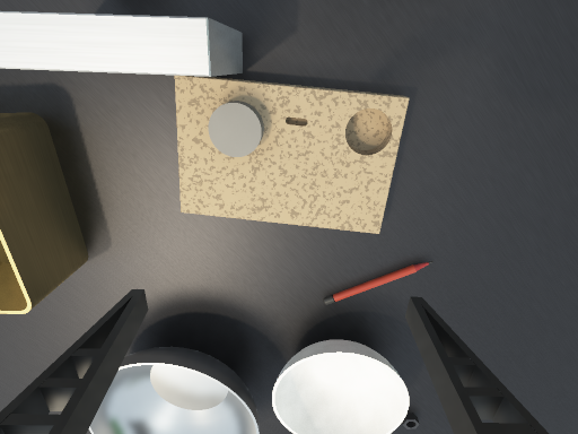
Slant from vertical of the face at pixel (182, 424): 53°
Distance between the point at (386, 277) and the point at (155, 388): 29.9 cm
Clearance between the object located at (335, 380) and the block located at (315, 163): 10.9 cm
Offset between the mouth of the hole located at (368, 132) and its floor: 1.6 cm
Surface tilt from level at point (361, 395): 41°
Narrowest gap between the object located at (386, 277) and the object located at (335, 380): 3.4 cm
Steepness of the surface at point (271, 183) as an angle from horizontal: 0°
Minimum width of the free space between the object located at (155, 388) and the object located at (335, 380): 1.7 cm
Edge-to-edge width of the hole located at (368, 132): 3.4 cm
